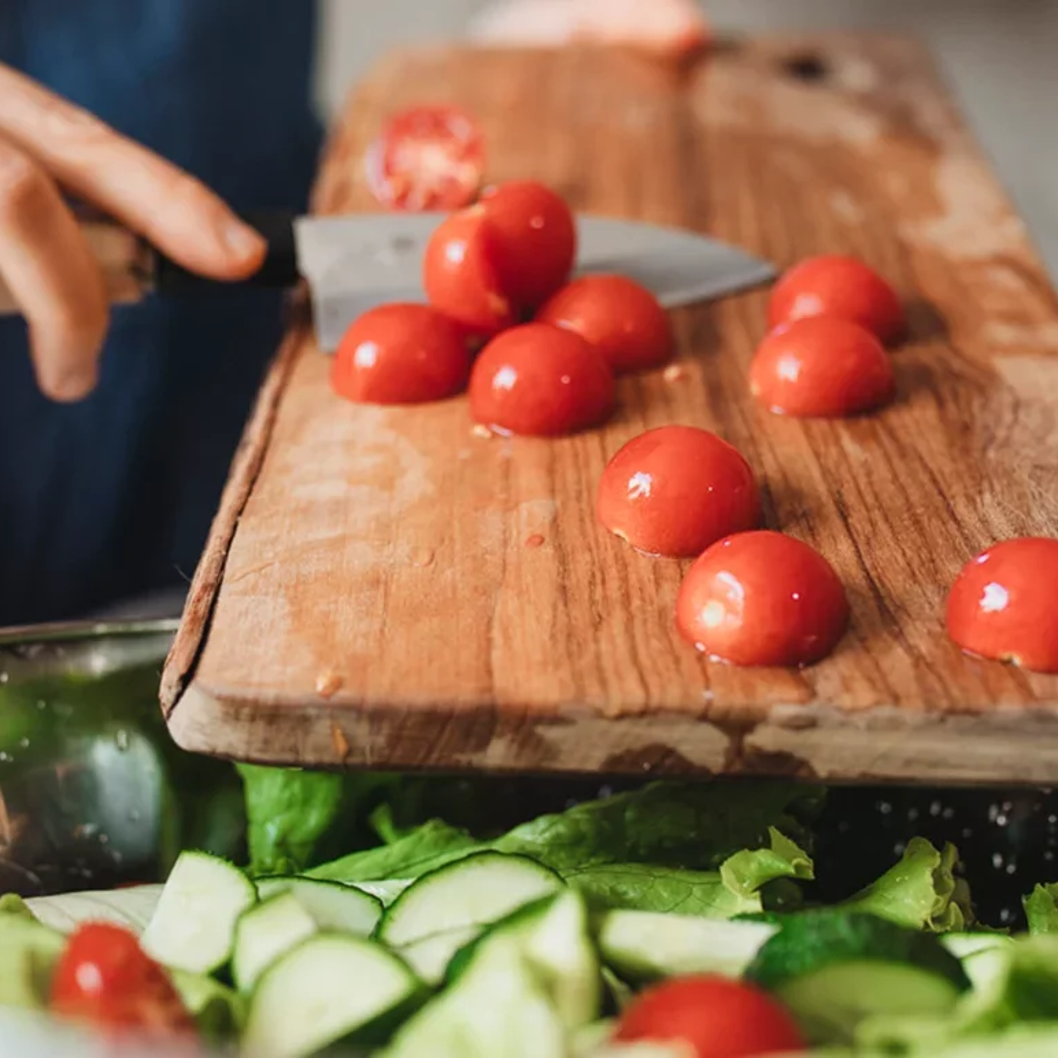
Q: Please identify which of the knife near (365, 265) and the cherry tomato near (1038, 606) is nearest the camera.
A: the cherry tomato
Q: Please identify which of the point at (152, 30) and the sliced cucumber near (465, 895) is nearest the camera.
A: the sliced cucumber near (465, 895)
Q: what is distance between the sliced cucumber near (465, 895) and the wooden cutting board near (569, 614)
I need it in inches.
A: 2.7 inches
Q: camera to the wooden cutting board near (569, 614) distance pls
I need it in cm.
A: 54.3 centimetres
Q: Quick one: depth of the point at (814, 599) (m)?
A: 0.525 metres
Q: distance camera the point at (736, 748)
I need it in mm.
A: 512 millimetres
